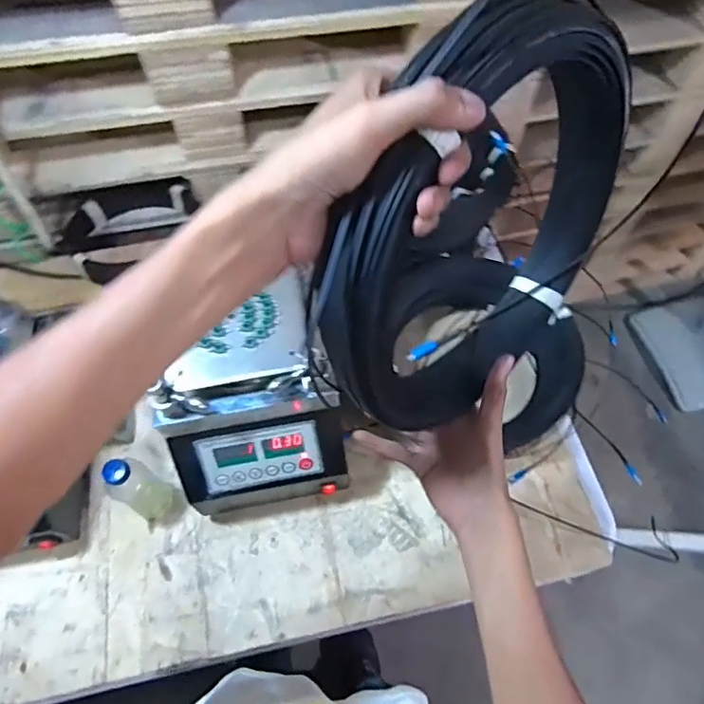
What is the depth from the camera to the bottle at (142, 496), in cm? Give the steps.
Edges: (103, 464), (170, 512)
Physical size parallel to the image plane ≈ 11.5 cm
Apparent size = sqrt((170 - 103)^2 + (512 - 464)^2) = 82 px
Focal length ≈ 530 px
Distance from the camera = focal length * physical size / apparent size = 530 * 11.5 / 82 = 74.3 cm
